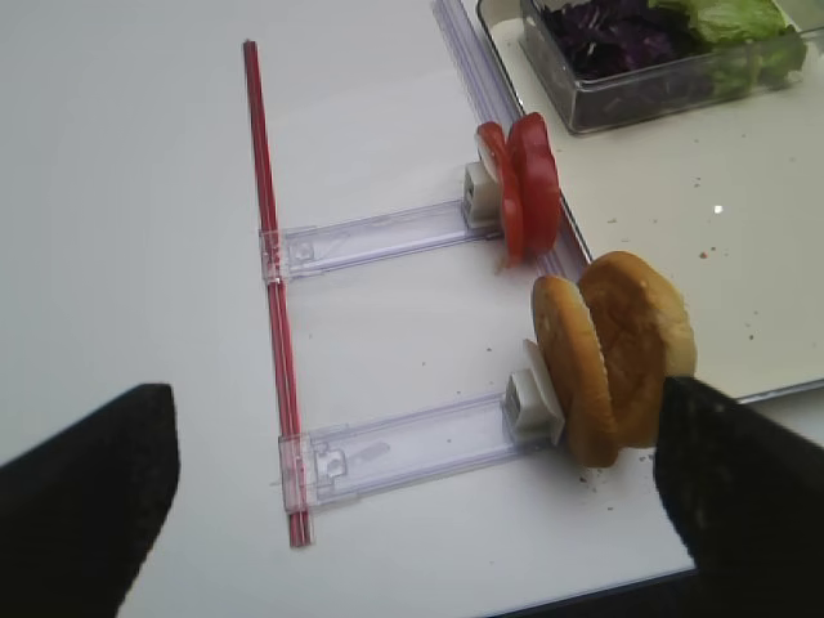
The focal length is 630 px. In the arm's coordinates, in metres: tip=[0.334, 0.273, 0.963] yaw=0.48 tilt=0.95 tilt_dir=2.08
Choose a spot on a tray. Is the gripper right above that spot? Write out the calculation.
Tray: at (708, 192)
Spot straight below the gripper: (428, 583)
Error right in the image ≈ 0.183 m
Error up in the image ≈ 0.225 m
Image right, in the arm's axes = (cos(yaw), sin(yaw)) = (cos(0.48), sin(0.48)) = (0.887, 0.462)
Image up, in the arm's axes = (-sin(yaw), cos(yaw)) = (-0.462, 0.887)
Move = error right × image right + error up × image up = 0.183 × (0.887, 0.462) + 0.225 × (-0.462, 0.887) = (0.058, 0.284) m
Goal = tip + move = (0.334, 0.273) + (0.058, 0.284) = (0.392, 0.557) m
Distance to move = √(0.058² + 0.284²) = 0.290 m
Lined up (within 0.02 m)? 0.290 ≥ 0.02, so no
